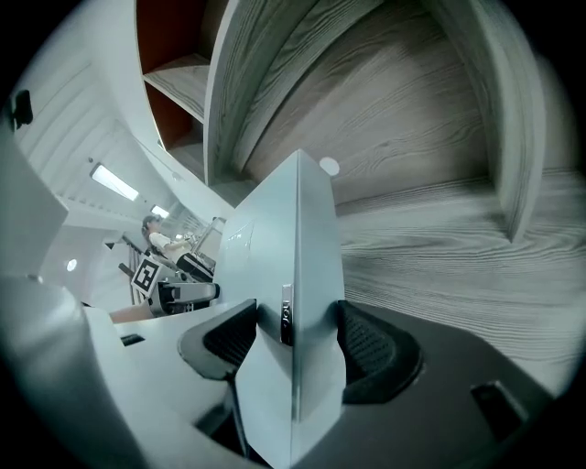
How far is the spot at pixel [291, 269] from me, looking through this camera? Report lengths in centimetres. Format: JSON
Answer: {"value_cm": 8.6}
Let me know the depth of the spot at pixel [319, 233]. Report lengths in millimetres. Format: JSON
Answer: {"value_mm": 105}
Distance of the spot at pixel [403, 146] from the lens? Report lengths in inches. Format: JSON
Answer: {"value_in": 6.8}
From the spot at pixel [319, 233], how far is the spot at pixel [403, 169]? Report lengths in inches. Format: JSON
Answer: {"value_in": 9.5}
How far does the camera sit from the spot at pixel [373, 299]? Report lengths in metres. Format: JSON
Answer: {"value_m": 0.171}
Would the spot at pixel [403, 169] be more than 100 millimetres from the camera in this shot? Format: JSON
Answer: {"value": true}
